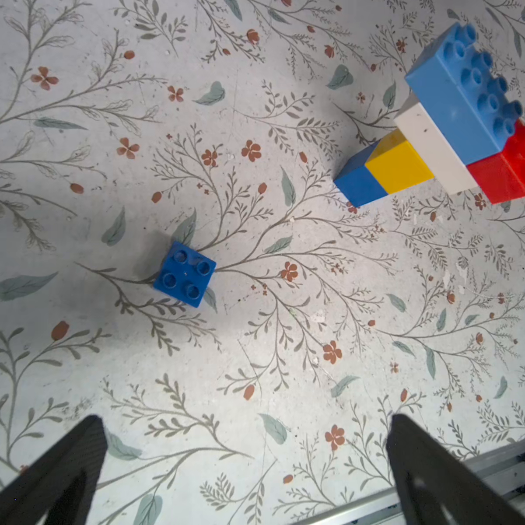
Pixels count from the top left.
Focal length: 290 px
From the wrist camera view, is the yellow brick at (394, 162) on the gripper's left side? no
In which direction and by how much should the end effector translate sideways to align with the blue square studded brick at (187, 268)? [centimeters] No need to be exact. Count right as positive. -4
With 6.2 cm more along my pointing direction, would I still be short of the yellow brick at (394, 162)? yes
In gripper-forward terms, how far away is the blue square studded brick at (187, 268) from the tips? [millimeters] 107
